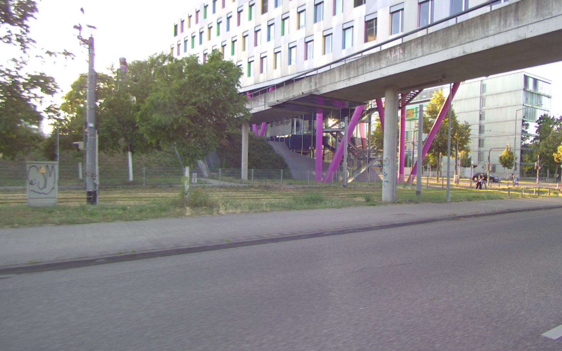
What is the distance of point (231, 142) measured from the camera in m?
41.4

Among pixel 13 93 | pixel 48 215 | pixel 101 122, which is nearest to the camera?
pixel 48 215

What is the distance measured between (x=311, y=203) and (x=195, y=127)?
5.32 meters

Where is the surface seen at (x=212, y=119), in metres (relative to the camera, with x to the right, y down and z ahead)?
(-2.68, -2.10, 13.38)

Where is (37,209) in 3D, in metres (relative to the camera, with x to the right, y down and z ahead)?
(-7.42, 0.98, 10.51)

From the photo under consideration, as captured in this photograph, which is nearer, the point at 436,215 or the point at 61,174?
the point at 436,215

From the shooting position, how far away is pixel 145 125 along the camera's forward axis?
11.5 m

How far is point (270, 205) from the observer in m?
13.0

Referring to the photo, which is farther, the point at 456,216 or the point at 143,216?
the point at 456,216

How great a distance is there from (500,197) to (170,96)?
21.4m

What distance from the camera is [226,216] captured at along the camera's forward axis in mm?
10329

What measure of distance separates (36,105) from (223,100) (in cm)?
544

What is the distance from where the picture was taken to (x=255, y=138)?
142ft

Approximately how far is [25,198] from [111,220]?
8881 mm

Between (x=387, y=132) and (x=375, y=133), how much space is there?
44.9m

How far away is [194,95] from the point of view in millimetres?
11251

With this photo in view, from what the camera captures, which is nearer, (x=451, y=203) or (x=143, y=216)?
(x=143, y=216)

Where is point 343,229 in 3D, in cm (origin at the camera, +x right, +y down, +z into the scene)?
(174, 143, 938)

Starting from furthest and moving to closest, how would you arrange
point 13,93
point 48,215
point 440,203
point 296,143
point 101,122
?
point 296,143 → point 101,122 → point 440,203 → point 13,93 → point 48,215

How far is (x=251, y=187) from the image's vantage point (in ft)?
82.6

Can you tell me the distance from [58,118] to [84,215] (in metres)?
2.93

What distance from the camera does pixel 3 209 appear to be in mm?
10096

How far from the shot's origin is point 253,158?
3945 cm
